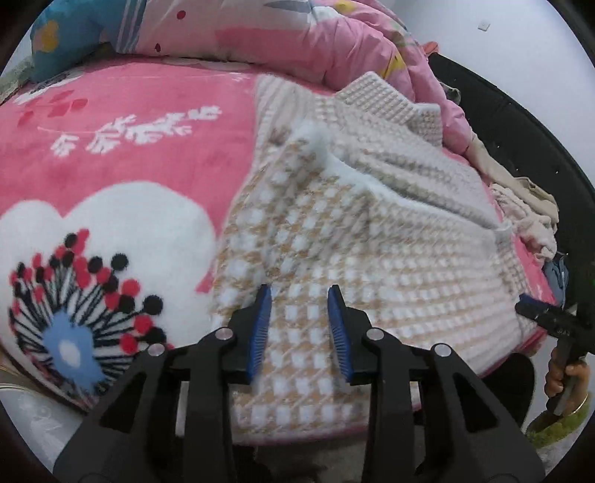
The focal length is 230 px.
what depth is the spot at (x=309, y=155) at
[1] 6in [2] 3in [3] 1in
1
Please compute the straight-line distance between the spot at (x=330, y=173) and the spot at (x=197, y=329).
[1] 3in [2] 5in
2
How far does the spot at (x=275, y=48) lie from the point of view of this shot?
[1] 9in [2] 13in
2
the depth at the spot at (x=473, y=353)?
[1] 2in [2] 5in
2
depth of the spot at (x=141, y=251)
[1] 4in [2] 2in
1
